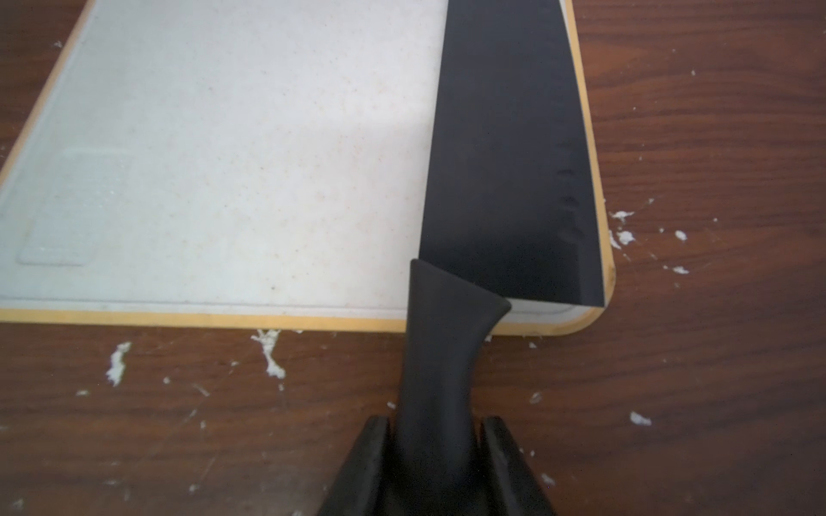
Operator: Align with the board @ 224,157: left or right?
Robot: Should be left.
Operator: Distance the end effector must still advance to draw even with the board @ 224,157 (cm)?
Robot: Close to 7.7 centimeters.
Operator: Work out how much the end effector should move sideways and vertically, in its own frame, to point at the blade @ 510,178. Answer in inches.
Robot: Go 1.4 inches right and 2.4 inches up.
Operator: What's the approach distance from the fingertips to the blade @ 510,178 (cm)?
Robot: Approximately 6.1 centimeters.
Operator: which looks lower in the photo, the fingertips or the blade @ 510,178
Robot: In the photo, the fingertips appear lower than the blade @ 510,178.
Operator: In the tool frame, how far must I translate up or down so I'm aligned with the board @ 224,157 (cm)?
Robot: You'd move 6.7 centimeters up.
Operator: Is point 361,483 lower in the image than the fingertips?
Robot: Yes.
